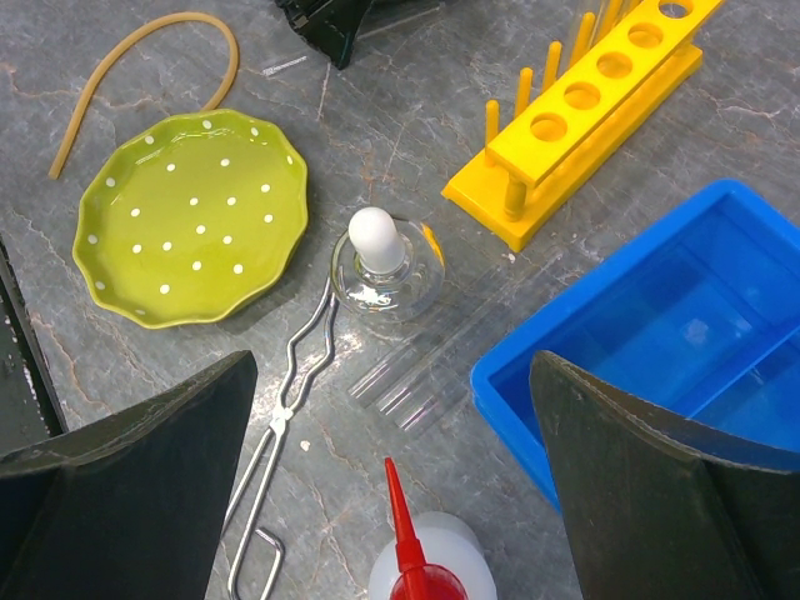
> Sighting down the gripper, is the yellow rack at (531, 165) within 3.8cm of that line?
no
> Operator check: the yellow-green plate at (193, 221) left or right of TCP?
left
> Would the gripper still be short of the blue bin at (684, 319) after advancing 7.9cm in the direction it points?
yes
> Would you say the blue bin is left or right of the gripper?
right
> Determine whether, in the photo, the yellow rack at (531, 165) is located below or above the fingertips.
above
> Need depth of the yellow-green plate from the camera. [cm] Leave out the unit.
39.9
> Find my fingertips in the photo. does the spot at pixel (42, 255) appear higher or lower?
higher
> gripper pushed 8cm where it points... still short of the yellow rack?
yes
